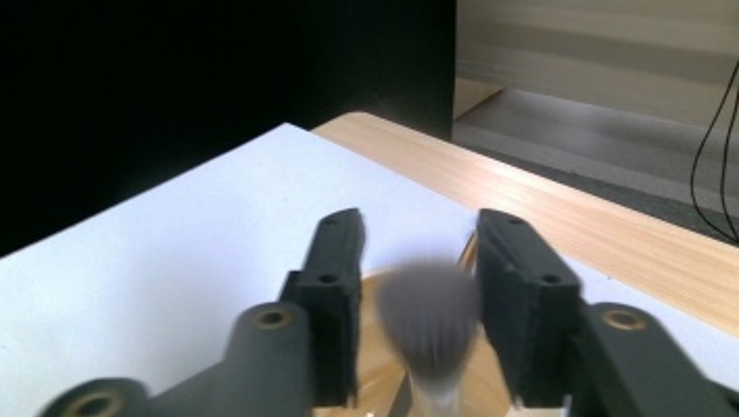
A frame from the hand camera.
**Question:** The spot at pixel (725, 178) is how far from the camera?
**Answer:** about 1.31 metres

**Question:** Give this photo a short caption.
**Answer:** Dark gripper above a white-topped table

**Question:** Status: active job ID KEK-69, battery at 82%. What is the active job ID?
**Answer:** KEK-69

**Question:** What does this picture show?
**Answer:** A dark two-fingered gripper reaches over a white surface on a light wooden table, with a blurry grey object and something tan between its fingers.

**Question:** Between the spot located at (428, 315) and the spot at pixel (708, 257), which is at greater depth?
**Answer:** the spot at pixel (708, 257)

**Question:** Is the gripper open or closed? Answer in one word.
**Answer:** Open

